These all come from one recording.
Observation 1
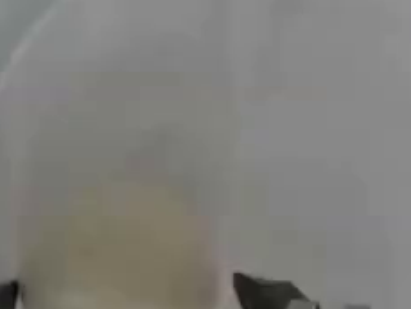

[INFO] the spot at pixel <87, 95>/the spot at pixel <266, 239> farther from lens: The spot at pixel <266, 239>.
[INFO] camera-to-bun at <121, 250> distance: 24.0cm.
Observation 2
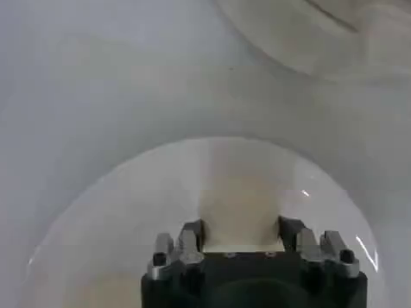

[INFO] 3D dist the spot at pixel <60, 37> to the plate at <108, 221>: 15.6cm.
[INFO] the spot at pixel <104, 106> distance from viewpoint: 24.4cm.
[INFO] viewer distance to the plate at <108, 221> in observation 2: 22.4cm.
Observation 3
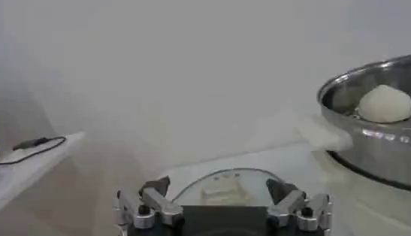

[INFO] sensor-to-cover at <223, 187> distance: 54.3cm.
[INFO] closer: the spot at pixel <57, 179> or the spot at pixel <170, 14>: The spot at pixel <170, 14>.
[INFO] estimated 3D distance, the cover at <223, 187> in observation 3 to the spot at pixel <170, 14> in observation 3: 44.3cm.
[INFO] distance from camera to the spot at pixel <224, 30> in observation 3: 62.6cm.
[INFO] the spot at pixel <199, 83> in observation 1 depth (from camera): 24.8cm.
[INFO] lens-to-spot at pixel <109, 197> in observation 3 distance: 88.9cm.
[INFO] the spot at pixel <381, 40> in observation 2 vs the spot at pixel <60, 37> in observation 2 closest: The spot at pixel <381, 40> in observation 2.
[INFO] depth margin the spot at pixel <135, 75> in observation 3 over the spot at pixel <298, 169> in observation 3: 11.3cm.
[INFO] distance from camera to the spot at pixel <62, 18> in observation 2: 24.5cm.
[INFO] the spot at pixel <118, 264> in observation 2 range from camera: 23.1cm.
